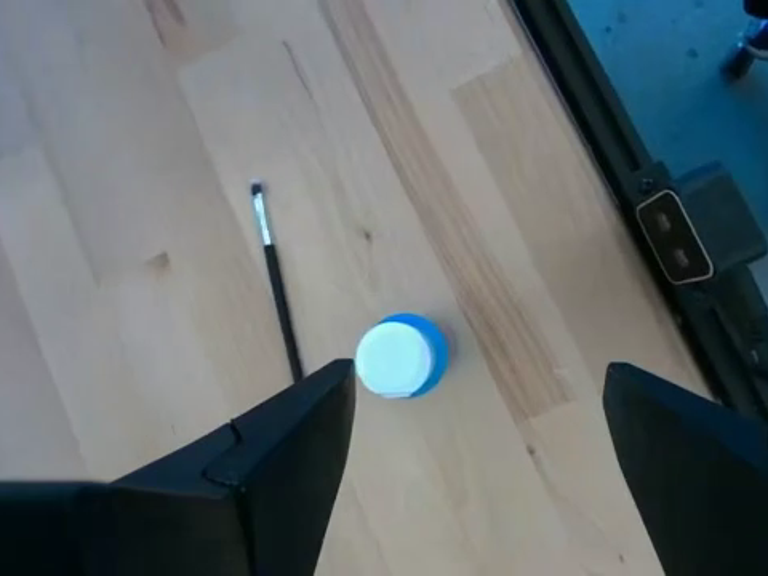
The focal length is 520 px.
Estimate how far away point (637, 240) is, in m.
0.27
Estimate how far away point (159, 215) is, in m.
0.30
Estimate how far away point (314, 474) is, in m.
0.08
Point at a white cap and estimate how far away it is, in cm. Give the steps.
Position in the image: (396, 351)
Edge pixels: (360, 343), (428, 377)
Size in pixels = √((428 - 360)² + (377 - 343)²) = 76 px
Real size ≈ 2.7 cm
Depth = focal length × real size / size in pixels = 520 × 2.7 / 76 = 18.5 cm
